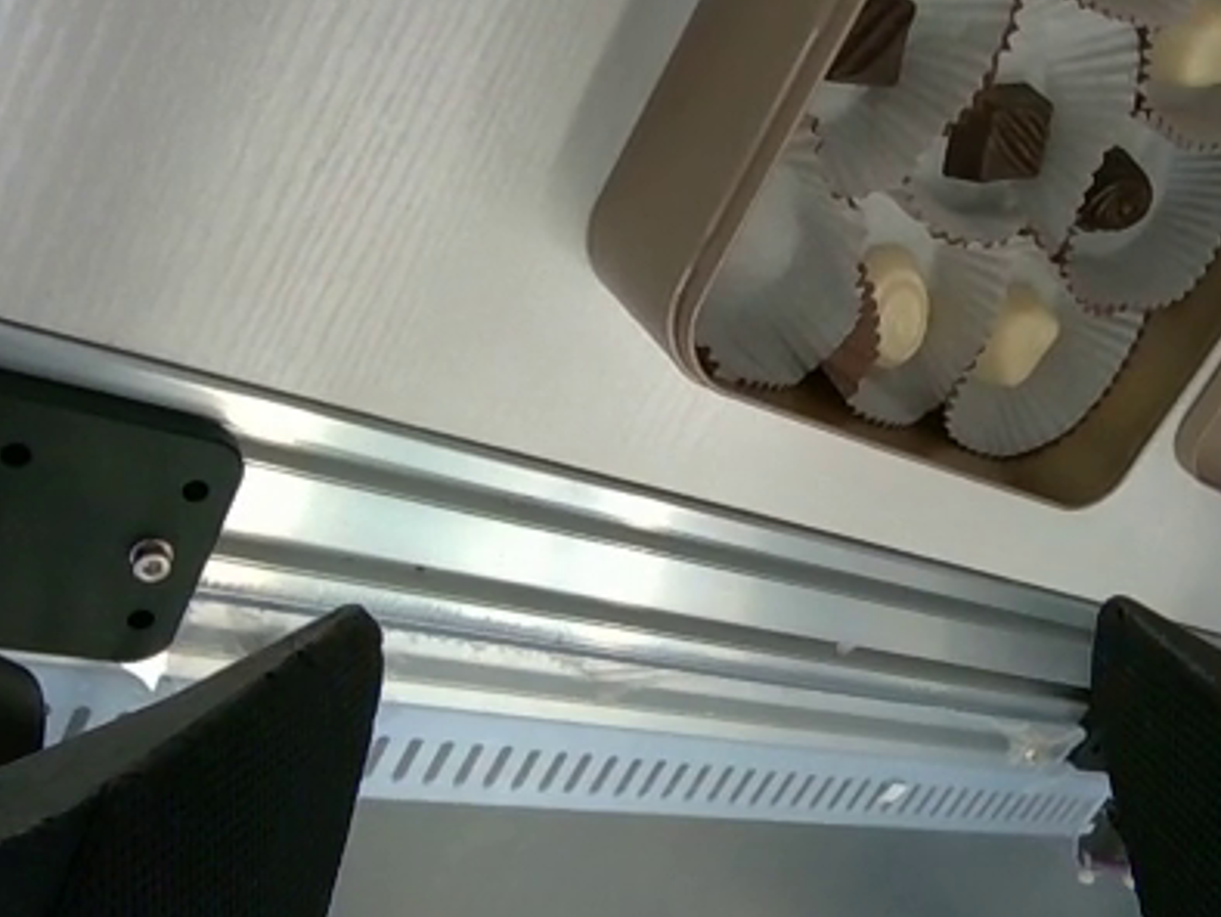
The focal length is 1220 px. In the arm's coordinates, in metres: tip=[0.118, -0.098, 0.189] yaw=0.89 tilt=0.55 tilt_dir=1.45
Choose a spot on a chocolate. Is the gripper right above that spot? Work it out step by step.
Chocolate: at (999, 144)
Where the gripper would land: (370, 142)
Offset right in the image ≈ 0.171 m
Offset up in the image ≈ -0.024 m
Image right, in the arm's axes = (cos(yaw), sin(yaw)) = (cos(0.89), sin(0.89)) = (0.629, 0.777)
Image up, in the arm's axes = (-sin(yaw), cos(yaw)) = (-0.777, 0.629)
Move = offset right · image right + offset up · image up = 0.171 · (0.629, 0.777) + (-0.024) · (-0.777, 0.629) = (0.126, 0.118) m
Goal = tip + move = (0.118, -0.098) + (0.126, 0.118) = (0.244, 0.020) m
Distance to move = √(0.126² + 0.118²) = 0.173 m
Lined up (within 0.02 m)? 0.173 ≥ 0.02, so no
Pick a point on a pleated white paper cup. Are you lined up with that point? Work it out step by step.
Pleated white paper cup: at (875, 134)
Where the gripper would land: (370, 142)
Offset right in the image ≈ 0.129 m
Offset up in the image ≈ -0.015 m
Image right, in the arm's axes = (cos(yaw), sin(yaw)) = (cos(0.89), sin(0.89)) = (0.629, 0.777)
Image up, in the arm's axes = (-sin(yaw), cos(yaw)) = (-0.777, 0.629)
Move = offset right · image right + offset up · image up = 0.129 · (0.629, 0.777) + (-0.015) · (-0.777, 0.629) = (0.093, 0.091) m
Goal = tip + move = (0.118, -0.098) + (0.093, 0.091) = (0.211, -0.007) m
Distance to move = √(0.093² + 0.091²) = 0.130 m
Lined up (within 0.02 m)? 0.130 ≥ 0.02, so no
